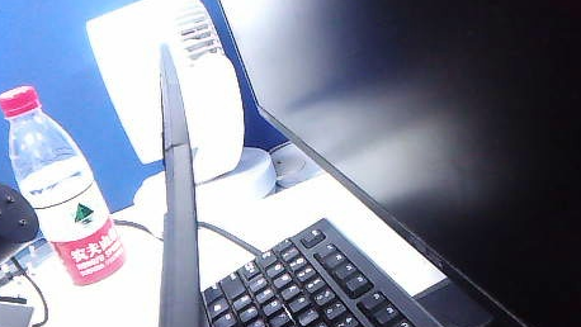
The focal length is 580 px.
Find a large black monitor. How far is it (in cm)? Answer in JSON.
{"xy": [449, 48], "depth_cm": 17.7}
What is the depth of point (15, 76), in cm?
79.1
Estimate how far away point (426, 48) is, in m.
0.191
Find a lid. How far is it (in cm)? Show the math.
Position in the image: (20, 99)
Edge pixels: (0, 107), (37, 93)
Span in pixels = √((37 - 0)² + (107 - 93)²) = 40 px
Physical span ≈ 3.2 cm
Distance = focal length × physical span / span in pixels = 580 × 3.2 / 40 = 46.4 cm
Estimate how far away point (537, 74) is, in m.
0.143
